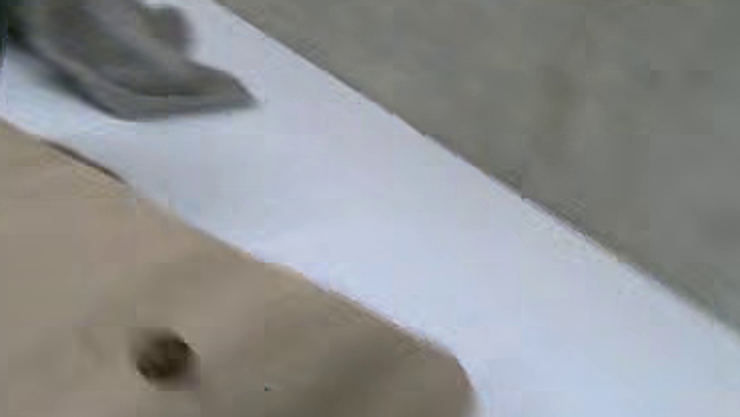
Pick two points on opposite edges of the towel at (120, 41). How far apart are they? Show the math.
Actual span ≈ 8.2 cm
Edge pixels: (80, 93), (148, 6)
Apparent span = √((148 − 80)² + (93 − 6)²) = 110 px
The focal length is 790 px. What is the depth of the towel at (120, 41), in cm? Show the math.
Depth = focal length × actual span ÷ apparent span = 790 × 8.2 ÷ 110 = 58.9 cm
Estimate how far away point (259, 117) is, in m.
0.625
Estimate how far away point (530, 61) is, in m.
0.722
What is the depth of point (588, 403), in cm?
44.5
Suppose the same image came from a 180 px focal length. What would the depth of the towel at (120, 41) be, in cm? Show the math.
Depth = focal length × actual span ÷ apparent span = 180 × 8.2 ÷ 110 = 13.4 cm
